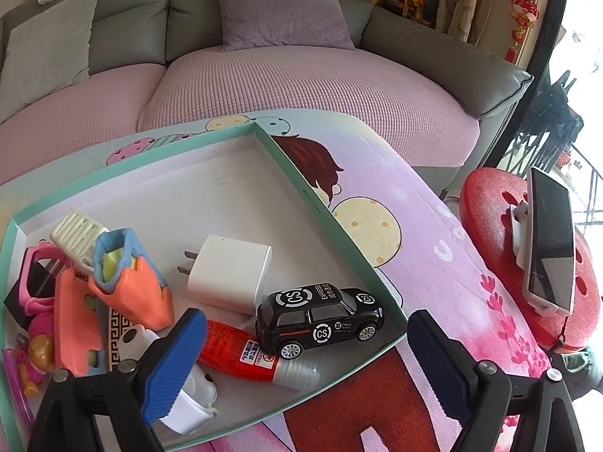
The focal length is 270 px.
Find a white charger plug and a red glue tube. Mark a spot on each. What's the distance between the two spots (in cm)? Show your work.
White charger plug: pixel (230, 274), depth ≈ 14.6 cm
Red glue tube: pixel (253, 358), depth ≈ 12.6 cm
Difference across the image ≈ 4.4 cm
Depth difference = 14.6 − 12.6 = 2.0 cm
Distance = √(difference across the image² + depth difference²) = √(4.4² + 2.0²) = 4.8 cm
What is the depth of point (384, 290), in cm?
15.0
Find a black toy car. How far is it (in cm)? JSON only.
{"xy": [322, 322], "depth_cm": 13.0}
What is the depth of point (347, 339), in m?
0.135
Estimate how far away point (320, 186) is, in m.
0.232
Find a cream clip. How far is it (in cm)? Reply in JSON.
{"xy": [77, 233], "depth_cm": 12.7}
